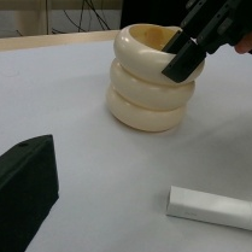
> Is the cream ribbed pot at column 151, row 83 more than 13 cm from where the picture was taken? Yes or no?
Yes
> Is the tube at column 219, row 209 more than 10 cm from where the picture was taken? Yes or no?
Yes
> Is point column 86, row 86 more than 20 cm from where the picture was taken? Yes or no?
Yes
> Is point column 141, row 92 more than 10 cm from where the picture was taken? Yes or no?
Yes
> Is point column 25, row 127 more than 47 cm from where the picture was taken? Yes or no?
No
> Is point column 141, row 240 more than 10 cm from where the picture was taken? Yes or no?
Yes
